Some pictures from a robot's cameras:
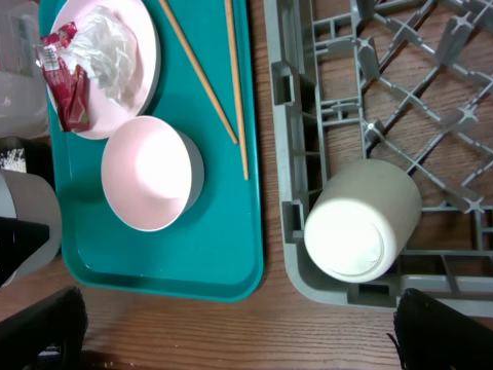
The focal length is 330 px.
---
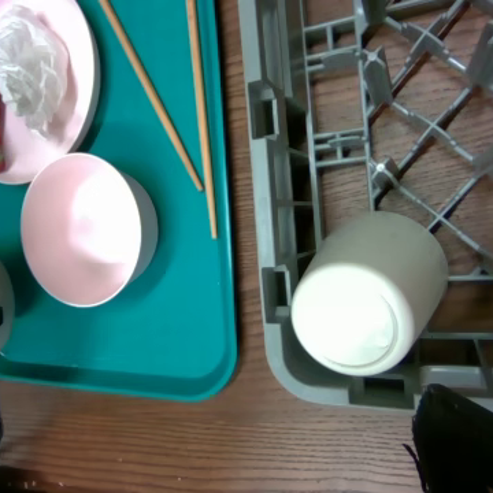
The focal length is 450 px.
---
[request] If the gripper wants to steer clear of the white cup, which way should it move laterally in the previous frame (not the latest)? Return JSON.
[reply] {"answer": "left"}
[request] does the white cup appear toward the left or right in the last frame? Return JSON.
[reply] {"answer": "right"}
